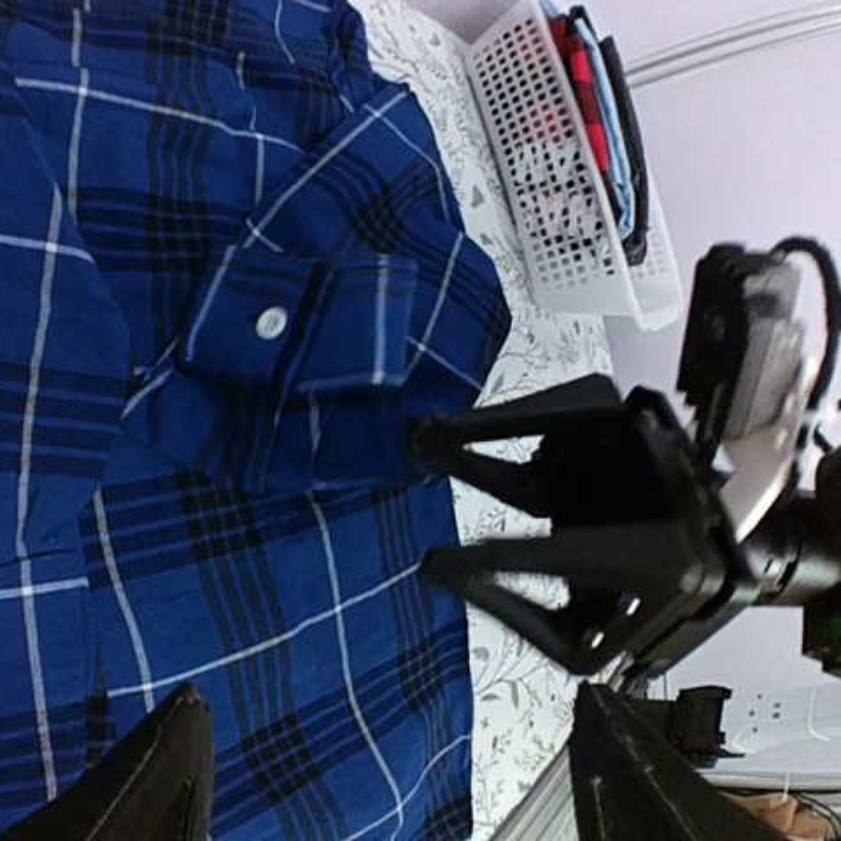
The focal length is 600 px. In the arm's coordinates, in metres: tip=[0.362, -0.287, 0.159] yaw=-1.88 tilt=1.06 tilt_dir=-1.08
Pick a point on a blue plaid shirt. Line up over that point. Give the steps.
Blue plaid shirt: at (163, 281)
Going straight down, the gripper lands at: (76, 620)
Error right in the picture ~ 0.031 m
Error up in the picture ~ 0.140 m
Picture right, in the arm's axes = (cos(yaw), sin(yaw)) = (cos(-1.88), sin(-1.88)) = (-0.304, -0.953)
Picture up, in the arm's axes = (-sin(yaw), cos(yaw)) = (0.953, -0.304)
Move = error right * picture right + error up * picture up = 0.031 * (-0.304, -0.953) + 0.140 * (0.953, -0.304) = (0.124, -0.072) m
Goal = tip + move = (0.362, -0.287) + (0.124, -0.072) = (0.486, -0.359) m
Distance to move = sqrt(0.124**2 + (-0.072)**2) = 0.143 m
Lined up before the move (within 0.02 m)? 0.143 >= 0.02, so no
